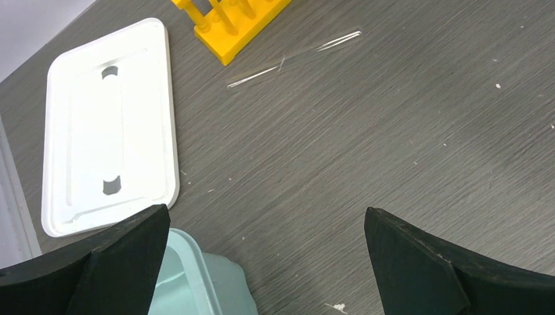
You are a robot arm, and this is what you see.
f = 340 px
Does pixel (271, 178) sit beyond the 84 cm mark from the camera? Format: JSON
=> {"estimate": false}
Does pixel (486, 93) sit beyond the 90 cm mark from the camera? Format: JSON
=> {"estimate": false}
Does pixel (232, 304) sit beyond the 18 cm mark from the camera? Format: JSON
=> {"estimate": true}
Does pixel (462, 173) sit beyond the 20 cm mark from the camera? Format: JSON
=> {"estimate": true}
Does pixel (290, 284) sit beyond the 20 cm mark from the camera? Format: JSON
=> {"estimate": true}
